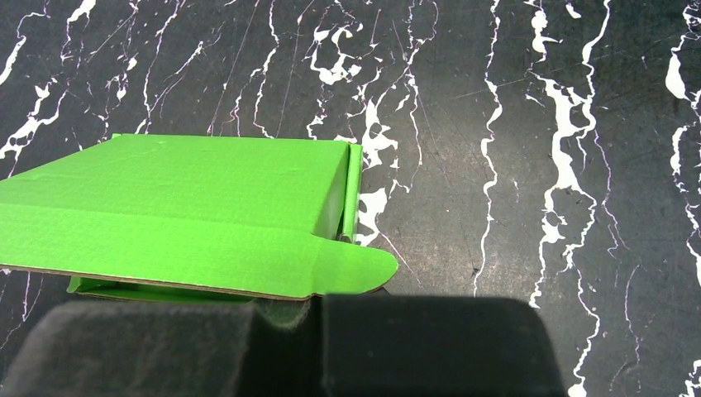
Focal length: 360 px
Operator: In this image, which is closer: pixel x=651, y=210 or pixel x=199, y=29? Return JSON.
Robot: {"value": "pixel x=651, y=210"}
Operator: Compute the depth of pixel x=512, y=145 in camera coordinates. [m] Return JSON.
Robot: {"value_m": 0.185}
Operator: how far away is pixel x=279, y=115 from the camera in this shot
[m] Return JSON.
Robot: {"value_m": 0.206}
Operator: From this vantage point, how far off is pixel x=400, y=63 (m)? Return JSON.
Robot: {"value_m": 0.207}
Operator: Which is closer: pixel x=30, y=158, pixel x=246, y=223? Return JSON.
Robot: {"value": "pixel x=246, y=223"}
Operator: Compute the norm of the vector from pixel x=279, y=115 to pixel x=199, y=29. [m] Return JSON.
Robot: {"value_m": 0.089}
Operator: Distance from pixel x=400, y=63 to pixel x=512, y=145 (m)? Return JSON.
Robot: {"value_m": 0.078}
